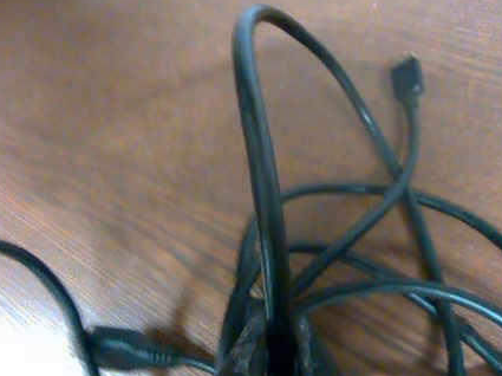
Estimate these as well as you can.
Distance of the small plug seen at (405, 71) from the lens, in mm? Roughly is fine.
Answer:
227 mm
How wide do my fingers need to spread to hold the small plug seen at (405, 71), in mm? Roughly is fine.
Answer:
17 mm
